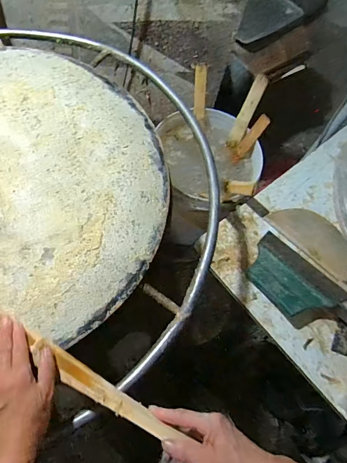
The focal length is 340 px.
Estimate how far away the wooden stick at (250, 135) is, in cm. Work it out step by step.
Endpoints: (268, 117), (235, 158)
Physical span ≈ 13.7 cm
Span in pixels = √((268 - 235)² + (158 - 117)²) = 53 px
Distance = focal length × physical span / span in pixels = 340 × 13.7 / 53 = 87.9 cm
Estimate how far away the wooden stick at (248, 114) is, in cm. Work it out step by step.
Endpoints: (264, 74), (231, 146)
Physical span ≈ 20.4 cm
Span in pixels = √((264 - 231)² + (146 - 74)²) = 79 px
Distance = focal length × physical span / span in pixels = 340 × 20.4 / 79 = 87.8 cm
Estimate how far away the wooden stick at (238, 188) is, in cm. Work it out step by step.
Endpoints: (224, 187), (255, 189)
Physical span ≈ 7.4 cm
Span in pixels = √((255 - 224)² + (189 - 187)²) = 31 px
Distance = focal length × physical span / span in pixels = 340 × 7.4 / 31 = 81.2 cm
